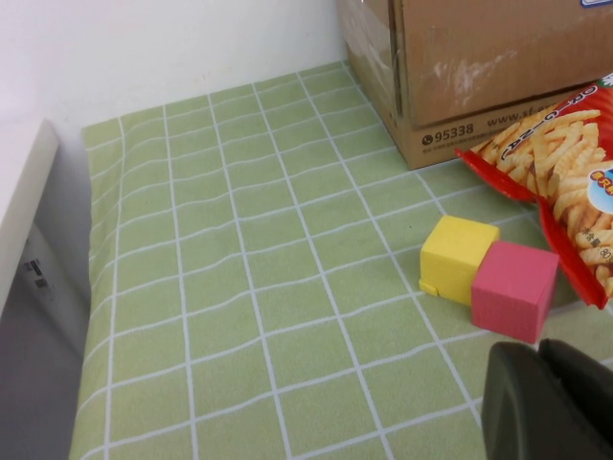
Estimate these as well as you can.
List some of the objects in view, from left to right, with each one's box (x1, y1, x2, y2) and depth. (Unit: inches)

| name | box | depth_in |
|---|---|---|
| brown cardboard box | [337, 0, 613, 168] | 15.7 |
| yellow cube | [420, 216, 500, 306] | 13.0 |
| red snack bag | [458, 74, 613, 310] | 13.5 |
| pink cube | [471, 242, 559, 343] | 12.0 |

